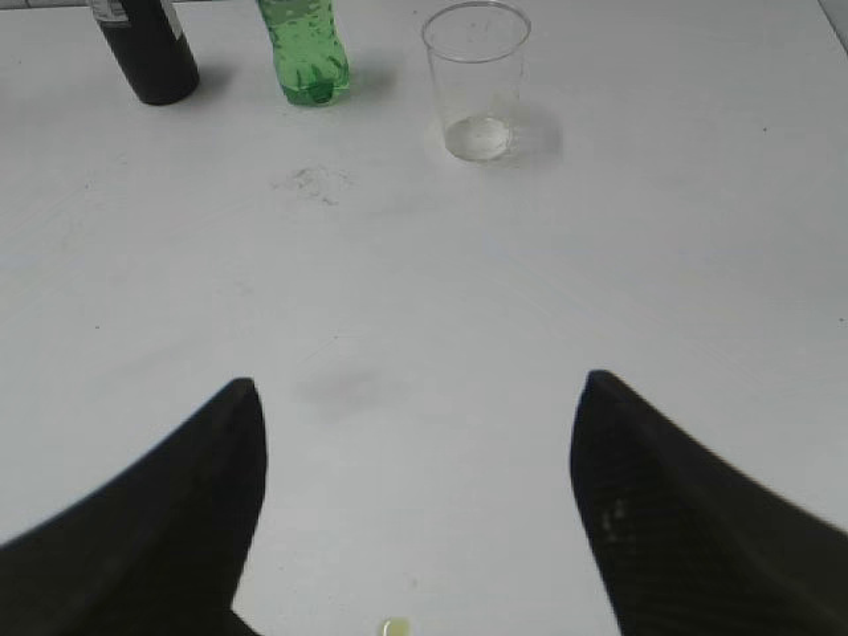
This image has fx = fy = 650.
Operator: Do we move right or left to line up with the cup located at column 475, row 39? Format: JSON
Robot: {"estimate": "right"}
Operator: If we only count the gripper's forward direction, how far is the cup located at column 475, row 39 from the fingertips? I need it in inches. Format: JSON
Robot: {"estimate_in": 15.9}
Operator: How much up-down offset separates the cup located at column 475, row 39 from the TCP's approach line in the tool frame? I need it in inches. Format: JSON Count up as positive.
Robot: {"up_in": 1.8}
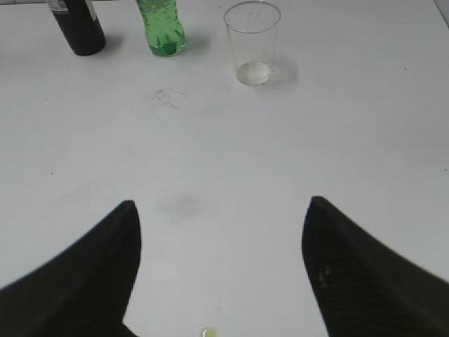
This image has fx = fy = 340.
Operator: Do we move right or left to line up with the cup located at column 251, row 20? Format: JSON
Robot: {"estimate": "right"}
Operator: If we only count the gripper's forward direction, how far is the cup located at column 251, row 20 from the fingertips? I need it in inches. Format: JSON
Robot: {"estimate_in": 15.9}
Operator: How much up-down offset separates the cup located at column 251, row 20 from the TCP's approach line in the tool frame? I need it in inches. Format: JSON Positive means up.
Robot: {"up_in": 1.8}
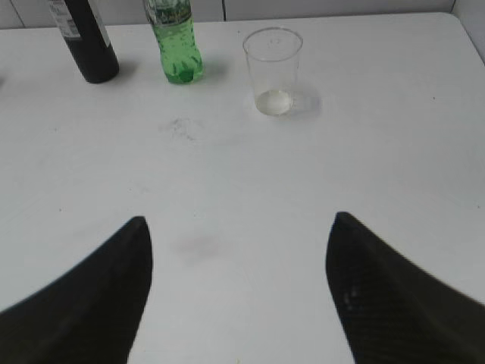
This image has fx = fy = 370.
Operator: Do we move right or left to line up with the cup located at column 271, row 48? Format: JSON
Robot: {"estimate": "right"}
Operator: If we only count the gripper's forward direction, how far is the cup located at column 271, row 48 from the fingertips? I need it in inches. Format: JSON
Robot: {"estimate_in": 16.1}
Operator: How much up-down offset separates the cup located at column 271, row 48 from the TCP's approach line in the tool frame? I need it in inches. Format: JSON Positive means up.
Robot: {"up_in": 0.5}
